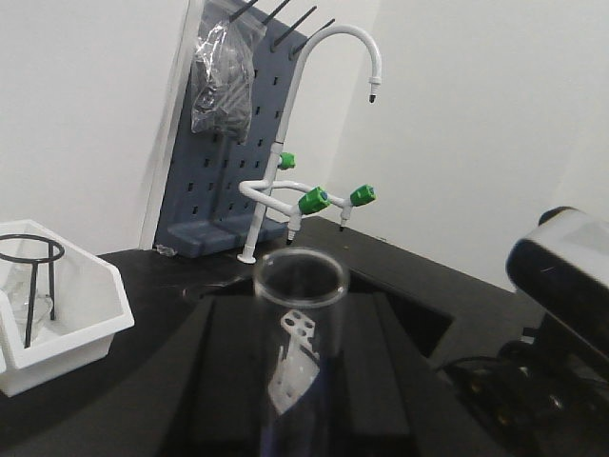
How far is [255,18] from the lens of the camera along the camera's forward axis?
99.5cm

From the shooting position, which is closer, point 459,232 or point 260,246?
point 260,246

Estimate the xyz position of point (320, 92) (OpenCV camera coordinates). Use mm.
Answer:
(78, -370, 1454)

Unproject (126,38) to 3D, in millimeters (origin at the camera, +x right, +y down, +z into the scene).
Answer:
(-282, -290, 787)

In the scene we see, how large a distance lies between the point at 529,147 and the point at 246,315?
1.512 metres

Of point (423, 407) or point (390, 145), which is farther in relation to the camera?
point (390, 145)

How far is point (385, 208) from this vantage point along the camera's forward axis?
5.394ft

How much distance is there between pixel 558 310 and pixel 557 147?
136.2 cm

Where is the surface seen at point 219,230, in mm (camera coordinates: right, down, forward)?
(-175, 43, 1087)

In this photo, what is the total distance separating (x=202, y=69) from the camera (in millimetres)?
890

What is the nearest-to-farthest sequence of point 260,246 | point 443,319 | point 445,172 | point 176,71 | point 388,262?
1. point 176,71
2. point 443,319
3. point 260,246
4. point 388,262
5. point 445,172

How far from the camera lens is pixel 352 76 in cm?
160.9

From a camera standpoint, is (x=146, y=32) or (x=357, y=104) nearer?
(x=146, y=32)

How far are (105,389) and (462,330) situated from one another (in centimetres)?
78.2

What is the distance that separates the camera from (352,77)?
63.47 inches

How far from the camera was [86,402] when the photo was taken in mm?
529

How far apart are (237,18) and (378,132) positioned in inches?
31.64

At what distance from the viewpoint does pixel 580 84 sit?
134.8 centimetres

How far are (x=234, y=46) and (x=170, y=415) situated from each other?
957 mm

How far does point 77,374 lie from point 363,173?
49.50 inches

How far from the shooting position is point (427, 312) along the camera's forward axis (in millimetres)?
1128

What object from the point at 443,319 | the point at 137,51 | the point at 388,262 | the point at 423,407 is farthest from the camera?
the point at 388,262

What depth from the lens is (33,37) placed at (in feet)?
2.165
